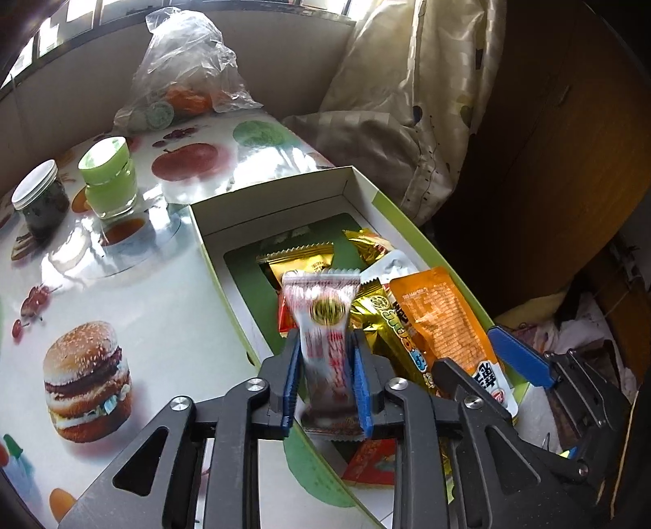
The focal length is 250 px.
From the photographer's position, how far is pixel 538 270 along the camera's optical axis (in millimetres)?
589

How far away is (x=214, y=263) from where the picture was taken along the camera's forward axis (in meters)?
0.165

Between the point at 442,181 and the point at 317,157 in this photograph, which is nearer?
the point at 317,157

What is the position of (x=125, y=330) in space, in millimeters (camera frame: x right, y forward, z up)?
(-134, 126, -38)

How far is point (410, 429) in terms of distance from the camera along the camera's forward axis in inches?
2.23

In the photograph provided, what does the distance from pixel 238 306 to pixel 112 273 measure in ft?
0.368

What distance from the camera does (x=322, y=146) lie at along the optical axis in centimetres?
48.9

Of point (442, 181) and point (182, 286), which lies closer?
point (182, 286)

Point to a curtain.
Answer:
(407, 101)

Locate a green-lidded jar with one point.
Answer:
[108,179]

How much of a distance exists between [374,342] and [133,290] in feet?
0.549

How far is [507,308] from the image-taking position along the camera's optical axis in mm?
725

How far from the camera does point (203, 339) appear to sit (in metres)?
0.140

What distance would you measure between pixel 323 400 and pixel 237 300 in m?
0.088

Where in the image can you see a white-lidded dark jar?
[39,200]

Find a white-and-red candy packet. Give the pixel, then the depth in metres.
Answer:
(325, 330), 0.103 metres

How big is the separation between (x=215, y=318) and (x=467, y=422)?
0.147 metres

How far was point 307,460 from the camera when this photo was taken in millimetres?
113

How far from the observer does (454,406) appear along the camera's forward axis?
0.068m

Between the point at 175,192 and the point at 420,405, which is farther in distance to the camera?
the point at 175,192

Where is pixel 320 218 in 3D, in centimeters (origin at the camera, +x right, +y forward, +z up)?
(-0.3, 21.4, 4.8)
